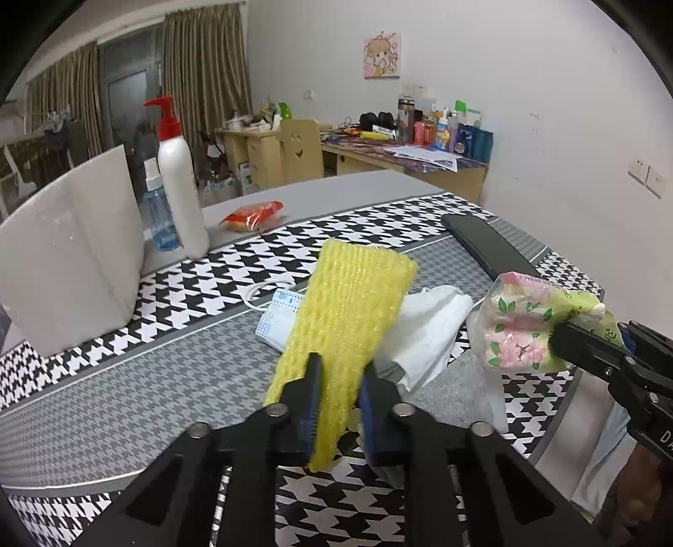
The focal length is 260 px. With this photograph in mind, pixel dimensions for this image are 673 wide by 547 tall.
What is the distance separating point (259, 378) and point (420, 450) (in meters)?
0.135

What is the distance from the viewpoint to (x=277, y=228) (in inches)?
13.00

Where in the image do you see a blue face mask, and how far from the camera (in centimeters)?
(280, 318), 18.0 centimeters

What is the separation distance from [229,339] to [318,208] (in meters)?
0.257

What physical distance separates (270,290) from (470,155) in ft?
3.531

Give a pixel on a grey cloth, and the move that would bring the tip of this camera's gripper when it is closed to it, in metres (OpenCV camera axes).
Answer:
(450, 400), offset (0.056, 0.019, -0.017)

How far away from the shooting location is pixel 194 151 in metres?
2.488

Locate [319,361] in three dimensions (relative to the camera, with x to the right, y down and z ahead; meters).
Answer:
(-0.008, 0.028, 0.104)

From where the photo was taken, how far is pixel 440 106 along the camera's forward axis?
0.937 m

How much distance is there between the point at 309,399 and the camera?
8.5 centimetres

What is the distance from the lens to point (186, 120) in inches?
93.31

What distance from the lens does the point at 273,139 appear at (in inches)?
58.01

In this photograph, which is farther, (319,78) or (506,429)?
(319,78)

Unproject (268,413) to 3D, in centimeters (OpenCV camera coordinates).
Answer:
(-2.3, 3.9, 7.6)

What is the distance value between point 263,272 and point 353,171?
2.440 feet

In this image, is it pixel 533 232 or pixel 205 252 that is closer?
pixel 205 252

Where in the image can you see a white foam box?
(72, 248)

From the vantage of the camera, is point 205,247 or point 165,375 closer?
point 165,375

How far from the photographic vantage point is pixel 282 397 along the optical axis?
8.8cm

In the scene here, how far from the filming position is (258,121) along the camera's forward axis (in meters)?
2.201

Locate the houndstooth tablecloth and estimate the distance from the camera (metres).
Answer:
[126,379], 0.153 metres
